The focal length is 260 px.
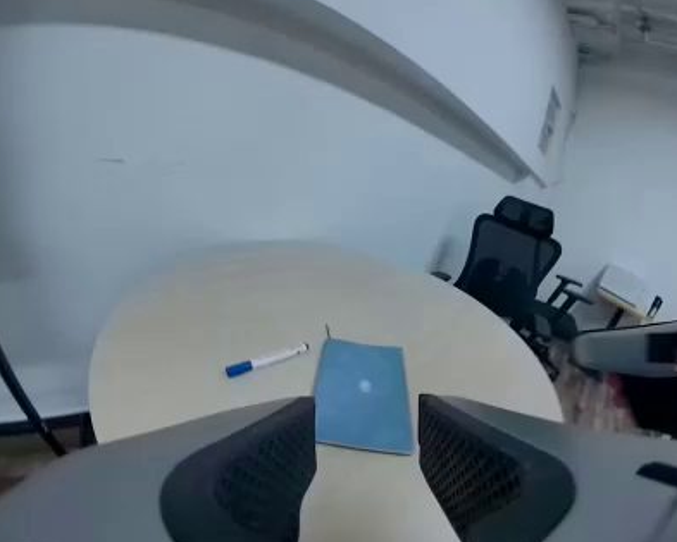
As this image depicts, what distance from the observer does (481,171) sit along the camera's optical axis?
1.485 metres

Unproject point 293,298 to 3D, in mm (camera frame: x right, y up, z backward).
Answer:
(-114, -70, -657)

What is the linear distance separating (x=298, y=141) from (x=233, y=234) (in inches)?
15.57

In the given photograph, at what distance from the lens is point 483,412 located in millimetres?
70

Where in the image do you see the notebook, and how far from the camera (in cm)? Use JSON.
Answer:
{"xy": [366, 394], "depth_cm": 40.7}

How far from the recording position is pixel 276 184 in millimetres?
893

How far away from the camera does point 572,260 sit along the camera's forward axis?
222.3 centimetres

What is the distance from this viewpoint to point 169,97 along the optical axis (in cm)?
59.8

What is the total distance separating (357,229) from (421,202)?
419mm

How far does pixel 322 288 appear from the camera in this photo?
739 millimetres

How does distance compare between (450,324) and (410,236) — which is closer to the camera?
(450,324)

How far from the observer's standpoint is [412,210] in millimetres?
1308

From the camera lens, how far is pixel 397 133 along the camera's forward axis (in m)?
1.039

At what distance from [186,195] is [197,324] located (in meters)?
0.471

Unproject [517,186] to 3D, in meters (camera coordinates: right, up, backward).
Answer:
(1.502, 0.729, -1.849)

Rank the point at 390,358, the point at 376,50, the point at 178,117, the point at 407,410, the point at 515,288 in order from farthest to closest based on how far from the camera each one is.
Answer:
1. the point at 515,288
2. the point at 376,50
3. the point at 178,117
4. the point at 390,358
5. the point at 407,410

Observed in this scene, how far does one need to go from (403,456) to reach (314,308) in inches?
15.29

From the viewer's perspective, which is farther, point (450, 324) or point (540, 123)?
point (540, 123)
